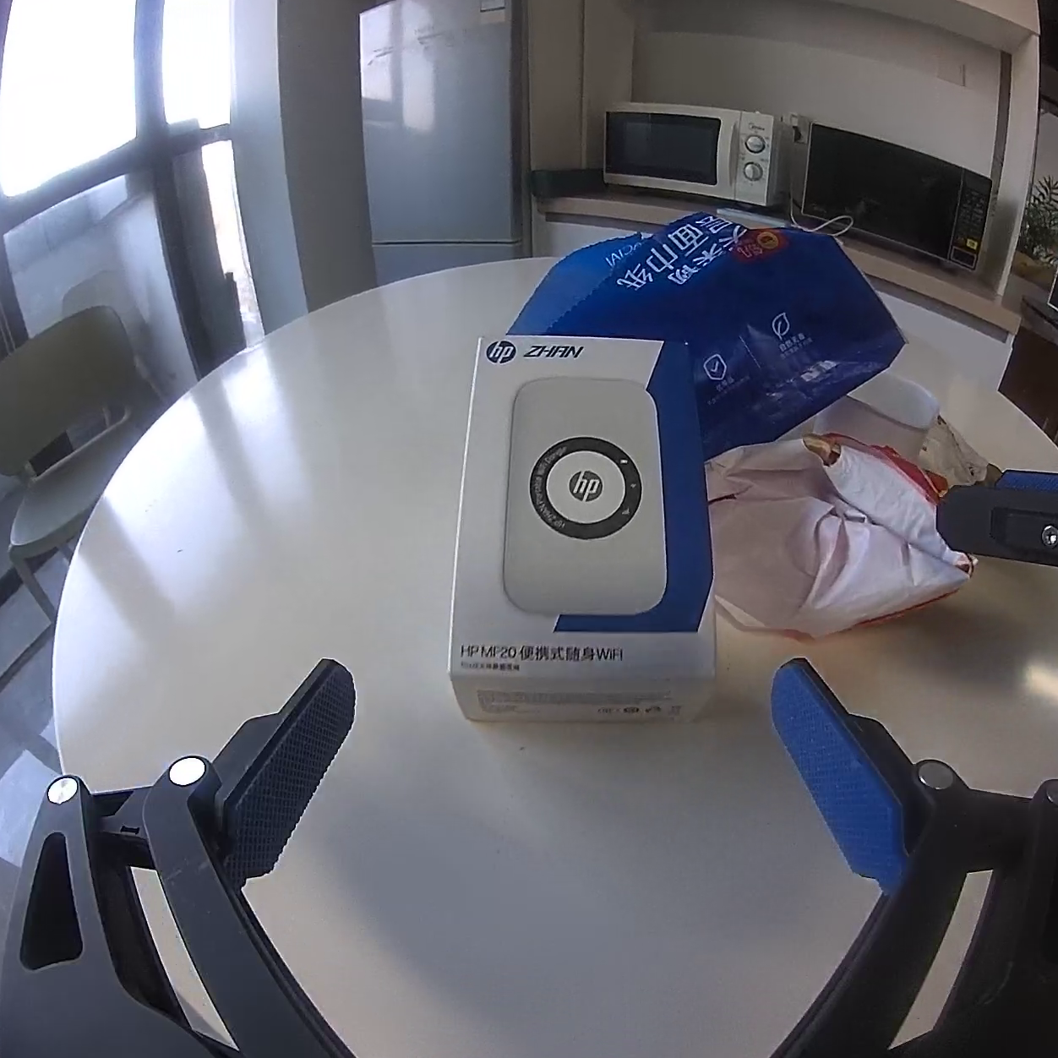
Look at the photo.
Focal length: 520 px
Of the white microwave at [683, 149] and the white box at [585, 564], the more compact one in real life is the white box.
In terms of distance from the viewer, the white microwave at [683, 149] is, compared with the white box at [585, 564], farther.
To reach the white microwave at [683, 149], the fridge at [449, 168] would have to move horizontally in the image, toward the right.
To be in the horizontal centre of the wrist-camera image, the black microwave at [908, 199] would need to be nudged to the left.
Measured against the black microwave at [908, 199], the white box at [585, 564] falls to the left in the image.
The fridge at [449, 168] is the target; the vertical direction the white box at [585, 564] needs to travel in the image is up.
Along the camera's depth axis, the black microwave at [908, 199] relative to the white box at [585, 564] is farther.
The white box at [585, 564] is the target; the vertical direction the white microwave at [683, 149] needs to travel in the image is down.
